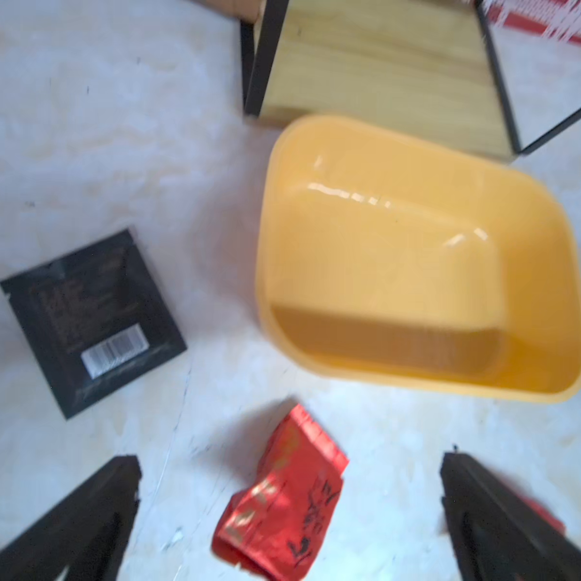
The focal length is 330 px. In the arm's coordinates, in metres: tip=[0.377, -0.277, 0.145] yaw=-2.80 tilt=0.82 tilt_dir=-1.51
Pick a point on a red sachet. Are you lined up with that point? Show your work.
Red sachet: pixel (272, 525)
Going straight down, the gripper lands at: (230, 430)
Error right in the image ≈ 0.019 m
Error up in the image ≈ -0.041 m
Image right, in the arm's axes = (cos(yaw), sin(yaw)) = (cos(-2.80), sin(-2.80)) = (-0.942, -0.335)
Image up, in the arm's axes = (-sin(yaw), cos(yaw)) = (0.335, -0.942)
Move = error right × image right + error up × image up = 0.019 × (-0.942, -0.335) + (-0.041) × (0.335, -0.942) = (-0.032, 0.032) m
Target = tip + move = (0.377, -0.277) + (-0.032, 0.032) = (0.345, -0.245) m
Length of the move = √((-0.032)² + 0.032²) = 0.045 m
Lined up (within 0.02 m)? 0.045 ≥ 0.02, so no
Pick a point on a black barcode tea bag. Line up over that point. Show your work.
Black barcode tea bag: pixel (88, 305)
Going straight down, the gripper lands at: (230, 430)
Error right in the image ≈ -0.094 m
Error up in the image ≈ 0.072 m
Image right, in the arm's axes = (cos(yaw), sin(yaw)) = (cos(-2.80), sin(-2.80)) = (-0.942, -0.335)
Image up, in the arm's axes = (-sin(yaw), cos(yaw)) = (0.335, -0.942)
Move = error right × image right + error up × image up = -0.094 × (-0.942, -0.335) + 0.072 × (0.335, -0.942) = (0.113, -0.036) m
Target = tip + move = (0.377, -0.277) + (0.113, -0.036) = (0.490, -0.313) m
Length of the move = √(0.113² + (-0.036)²) = 0.119 m
Lined up already (within 0.02 m)? 0.119 ≥ 0.02, so no
